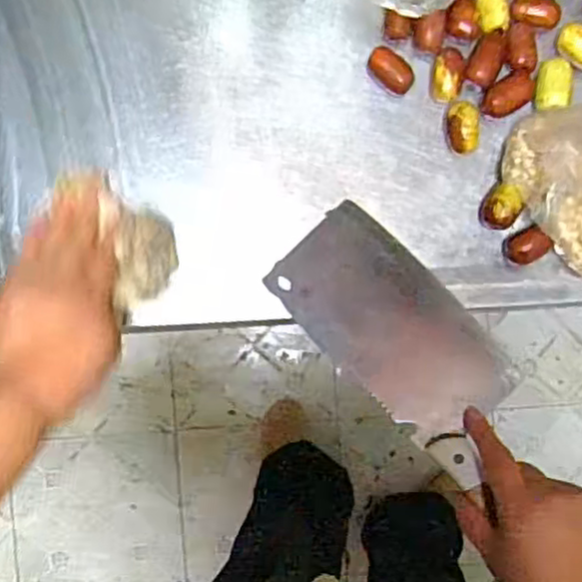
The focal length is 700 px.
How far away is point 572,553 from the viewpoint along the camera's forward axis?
42.8cm

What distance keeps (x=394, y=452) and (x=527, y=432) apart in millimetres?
885

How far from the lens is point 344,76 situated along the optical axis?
0.561 meters

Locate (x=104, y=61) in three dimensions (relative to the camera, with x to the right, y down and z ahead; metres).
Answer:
(-0.136, -0.169, 0.568)

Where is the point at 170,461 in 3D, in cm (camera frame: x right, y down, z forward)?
(-21.6, 31.0, 128.7)

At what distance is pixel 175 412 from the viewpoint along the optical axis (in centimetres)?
127.5

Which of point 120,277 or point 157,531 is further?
point 157,531

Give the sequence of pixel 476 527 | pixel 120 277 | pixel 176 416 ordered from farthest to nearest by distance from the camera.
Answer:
pixel 176 416 → pixel 120 277 → pixel 476 527

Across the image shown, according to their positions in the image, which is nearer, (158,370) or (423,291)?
(423,291)

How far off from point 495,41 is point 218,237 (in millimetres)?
260

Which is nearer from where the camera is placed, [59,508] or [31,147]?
[31,147]

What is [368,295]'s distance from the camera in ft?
1.778

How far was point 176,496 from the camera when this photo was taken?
1295mm

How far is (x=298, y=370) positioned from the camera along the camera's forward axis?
51.37 inches

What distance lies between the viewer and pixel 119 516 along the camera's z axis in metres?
1.295

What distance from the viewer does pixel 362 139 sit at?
0.561m

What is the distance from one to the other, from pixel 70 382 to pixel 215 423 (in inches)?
32.45

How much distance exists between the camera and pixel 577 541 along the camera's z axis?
431 millimetres

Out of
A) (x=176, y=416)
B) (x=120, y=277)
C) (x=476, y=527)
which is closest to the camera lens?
(x=476, y=527)

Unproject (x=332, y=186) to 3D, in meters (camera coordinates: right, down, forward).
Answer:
(0.034, -0.081, 0.560)

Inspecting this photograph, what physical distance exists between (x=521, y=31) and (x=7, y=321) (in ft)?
1.396

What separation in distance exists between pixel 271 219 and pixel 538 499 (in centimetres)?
28.6

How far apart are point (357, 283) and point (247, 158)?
0.128m
